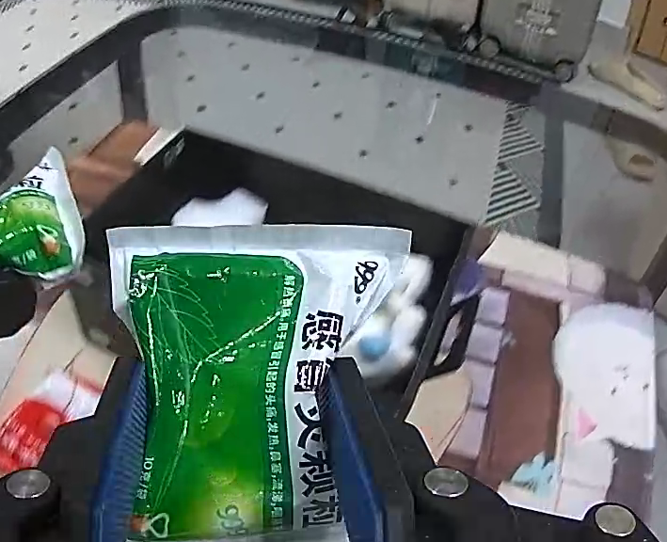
Prompt: Give the depth of the tray near (139, 194) relative to the camera. Use cm. Number only.
Response: 29.6

Prompt: Which is farther from the spot the photo was taken from, the spot at (280, 415) or the spot at (307, 205)?
Response: spot at (307, 205)

Prompt: Find the distance between the spot at (477, 29) and the camera. Use cm. Number only.
Response: 162.5

Prompt: Quick one: the spot at (330, 194) or the spot at (126, 305), which is farther out from the camera?
Response: spot at (330, 194)

Prompt: Measure the straight-line distance from the spot at (340, 258) to the tray near (139, 194). Use cm. Number only.
Response: 20.3

Prompt: Camera distance of the spot at (340, 258) in cm? Number only.
Response: 12.7

Prompt: Along the viewing direction, how far away is the spot at (100, 19) in cm? Number only.
Response: 158.8

